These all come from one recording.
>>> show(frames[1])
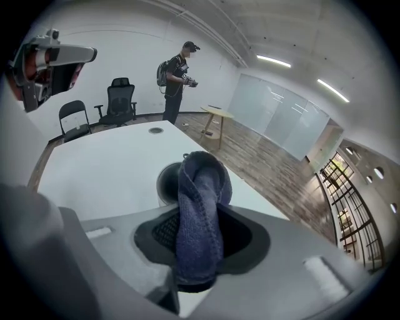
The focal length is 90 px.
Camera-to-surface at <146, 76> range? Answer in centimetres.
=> 157 centimeters
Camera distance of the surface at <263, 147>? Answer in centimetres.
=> 261 centimeters
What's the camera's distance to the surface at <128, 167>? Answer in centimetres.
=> 21 centimeters
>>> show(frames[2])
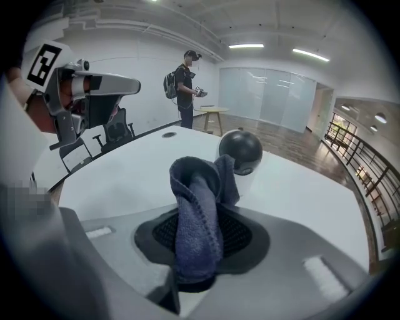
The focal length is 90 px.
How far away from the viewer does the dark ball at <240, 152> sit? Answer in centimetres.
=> 11 centimeters
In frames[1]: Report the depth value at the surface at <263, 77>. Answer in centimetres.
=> 276 centimeters
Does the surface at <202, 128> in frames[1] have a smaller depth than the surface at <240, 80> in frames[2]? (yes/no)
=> yes
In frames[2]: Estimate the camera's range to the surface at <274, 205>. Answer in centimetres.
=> 14 centimeters
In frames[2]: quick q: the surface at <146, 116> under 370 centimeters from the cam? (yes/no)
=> yes
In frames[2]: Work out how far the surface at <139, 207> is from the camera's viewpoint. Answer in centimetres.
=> 15 centimeters
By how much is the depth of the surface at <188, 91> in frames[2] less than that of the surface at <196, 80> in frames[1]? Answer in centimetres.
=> 135 centimeters
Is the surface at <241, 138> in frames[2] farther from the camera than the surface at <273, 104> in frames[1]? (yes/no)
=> no
